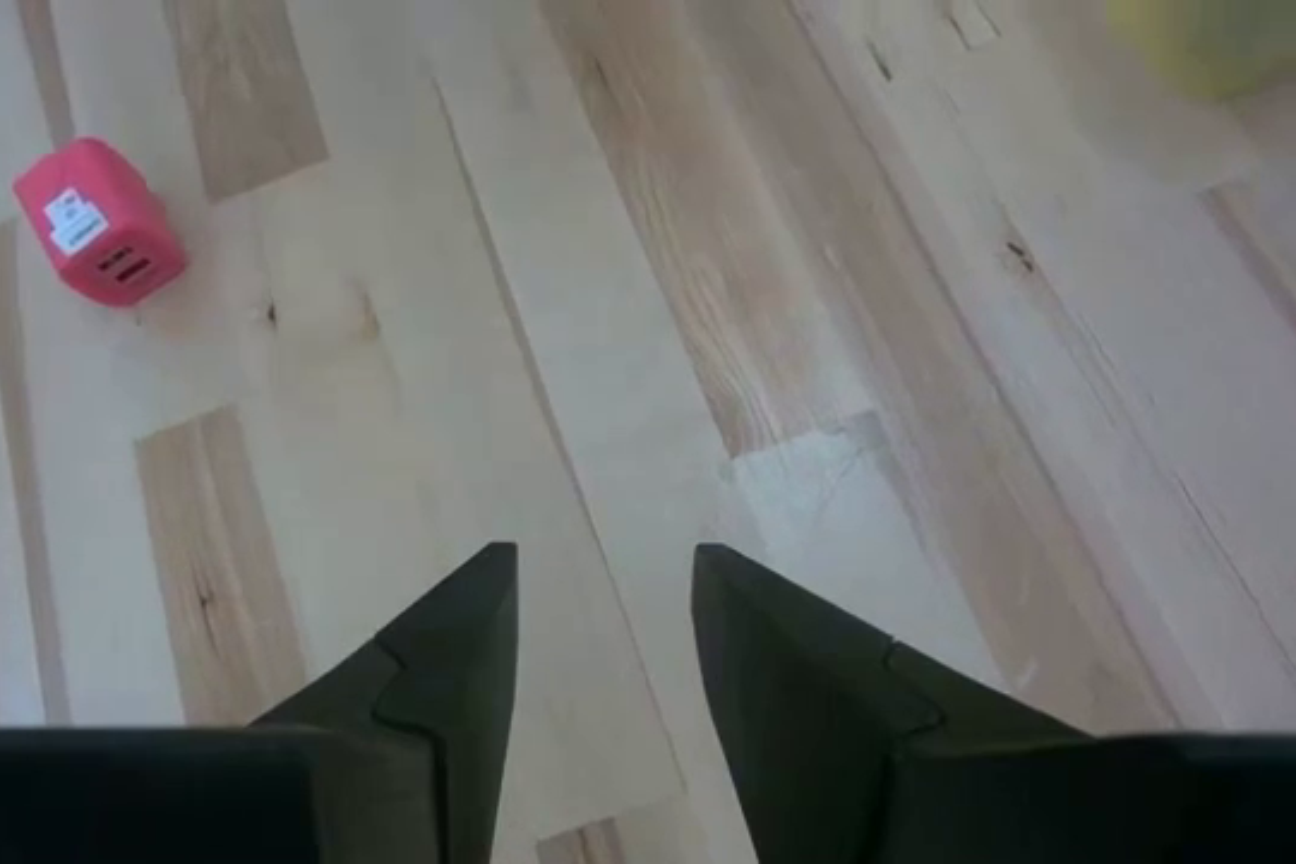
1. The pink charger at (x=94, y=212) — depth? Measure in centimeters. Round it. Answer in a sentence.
Measured from the camera, the pink charger at (x=94, y=212) is 24 centimeters away.
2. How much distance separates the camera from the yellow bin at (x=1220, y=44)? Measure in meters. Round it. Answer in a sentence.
In this image, the depth of the yellow bin at (x=1220, y=44) is roughly 0.23 meters.
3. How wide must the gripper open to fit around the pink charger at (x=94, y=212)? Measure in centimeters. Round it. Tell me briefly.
Edge to edge, the pink charger at (x=94, y=212) spans 4 centimeters.
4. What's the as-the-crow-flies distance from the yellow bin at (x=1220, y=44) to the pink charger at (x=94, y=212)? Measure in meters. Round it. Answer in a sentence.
The straight-line distance between the yellow bin at (x=1220, y=44) and the pink charger at (x=94, y=212) is 0.34 meters.
